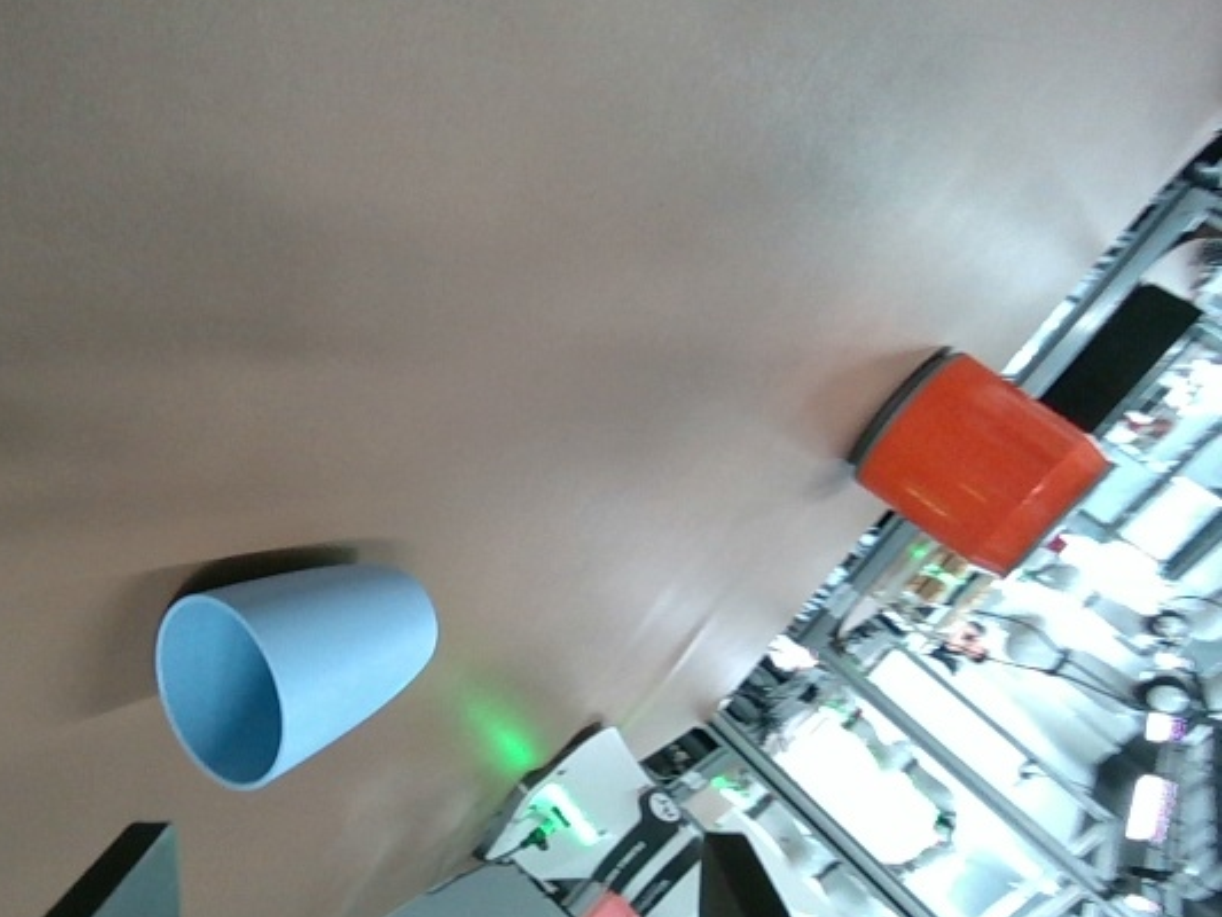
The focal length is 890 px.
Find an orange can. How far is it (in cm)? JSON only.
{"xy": [973, 459], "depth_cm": 93.3}
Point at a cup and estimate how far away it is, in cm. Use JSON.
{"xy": [294, 668], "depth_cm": 33.5}
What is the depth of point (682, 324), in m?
0.51
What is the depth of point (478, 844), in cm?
105.9
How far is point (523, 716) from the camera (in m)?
0.81
